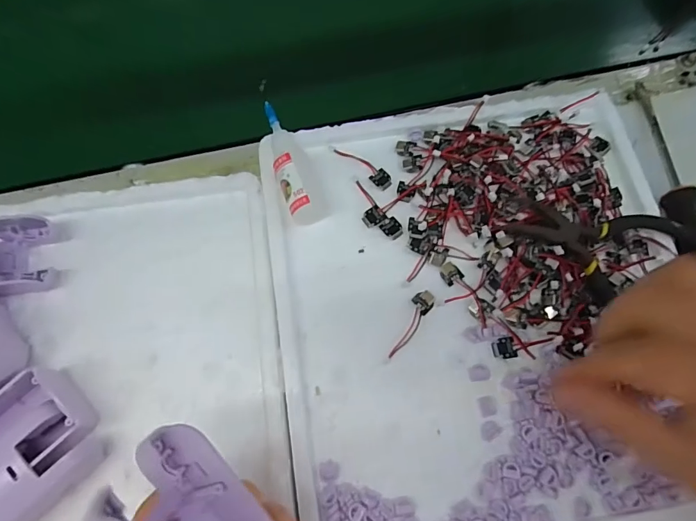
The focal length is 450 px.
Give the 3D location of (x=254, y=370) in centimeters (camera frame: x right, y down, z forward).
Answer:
(-5.5, 6.5, 26.2)

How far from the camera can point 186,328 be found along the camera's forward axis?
0.277 m

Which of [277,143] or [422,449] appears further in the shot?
[277,143]

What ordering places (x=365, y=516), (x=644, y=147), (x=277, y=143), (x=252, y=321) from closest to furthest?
(x=365, y=516) < (x=252, y=321) < (x=277, y=143) < (x=644, y=147)

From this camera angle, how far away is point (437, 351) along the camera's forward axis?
10.58 inches

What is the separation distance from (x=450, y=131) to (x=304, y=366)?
0.188 metres

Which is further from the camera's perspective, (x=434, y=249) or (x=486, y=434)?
(x=434, y=249)

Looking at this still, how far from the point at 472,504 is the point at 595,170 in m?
0.222

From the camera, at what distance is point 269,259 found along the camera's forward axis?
281mm

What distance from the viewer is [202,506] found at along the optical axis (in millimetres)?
180

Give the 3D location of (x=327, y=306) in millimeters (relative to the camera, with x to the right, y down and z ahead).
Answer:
(-13, 29, 278)

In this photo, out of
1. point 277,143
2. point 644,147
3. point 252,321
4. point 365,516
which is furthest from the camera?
point 644,147

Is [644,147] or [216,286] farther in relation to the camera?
[644,147]

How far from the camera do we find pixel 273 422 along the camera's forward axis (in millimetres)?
251

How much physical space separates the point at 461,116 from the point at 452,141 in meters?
0.021

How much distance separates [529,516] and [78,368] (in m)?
0.269

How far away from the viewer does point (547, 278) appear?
10.83 inches

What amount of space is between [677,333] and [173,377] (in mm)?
258

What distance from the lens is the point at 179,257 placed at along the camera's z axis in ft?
0.949

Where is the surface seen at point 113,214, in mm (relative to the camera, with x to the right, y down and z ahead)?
(-156, -31, 296)

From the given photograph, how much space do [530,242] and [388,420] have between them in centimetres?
13.9

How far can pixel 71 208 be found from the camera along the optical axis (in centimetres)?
29.4

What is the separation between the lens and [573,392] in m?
0.204
